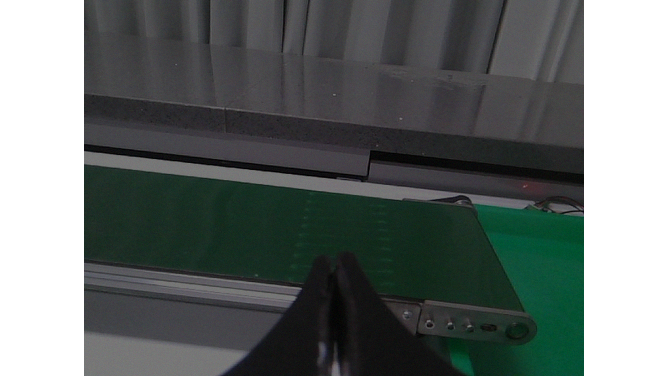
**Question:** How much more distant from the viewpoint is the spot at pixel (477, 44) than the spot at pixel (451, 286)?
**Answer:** 774 millimetres

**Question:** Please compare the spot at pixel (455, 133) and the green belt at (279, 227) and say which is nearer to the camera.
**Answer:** the green belt at (279, 227)

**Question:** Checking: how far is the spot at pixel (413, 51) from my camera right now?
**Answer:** 1094 millimetres

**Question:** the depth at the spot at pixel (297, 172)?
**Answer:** 610 millimetres

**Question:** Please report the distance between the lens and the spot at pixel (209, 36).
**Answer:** 1115 millimetres

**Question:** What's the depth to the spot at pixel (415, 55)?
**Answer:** 1095 millimetres

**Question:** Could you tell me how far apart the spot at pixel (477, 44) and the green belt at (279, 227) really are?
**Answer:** 946 millimetres

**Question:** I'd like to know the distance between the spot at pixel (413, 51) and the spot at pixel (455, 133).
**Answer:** 616 millimetres

